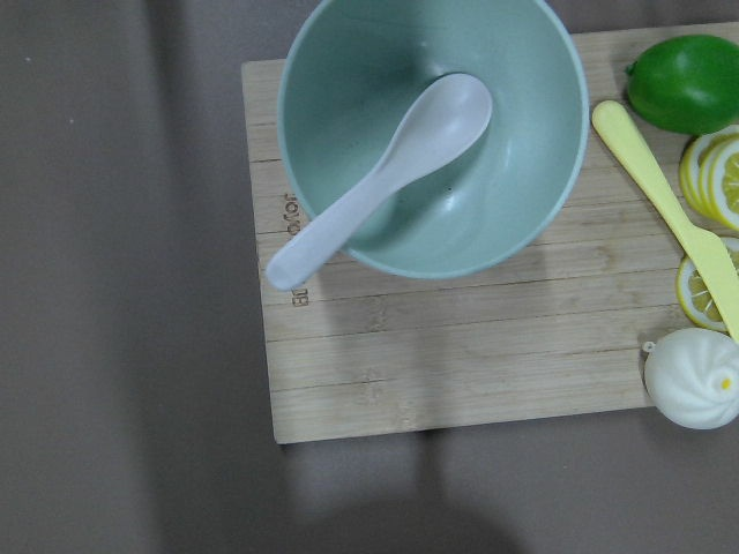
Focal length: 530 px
How far does the camera sit from pixel (x=704, y=426)?

312 mm

How far does the camera sit from pixel (x=124, y=316)?

340 mm

How far does the camera sit from pixel (x=194, y=457)?

339 mm

How far does the camera sit from pixel (x=157, y=366)?

340 mm

How far does the camera sit from pixel (x=239, y=140)?

342 mm

How far does the camera sit from pixel (x=413, y=514)?

341 mm

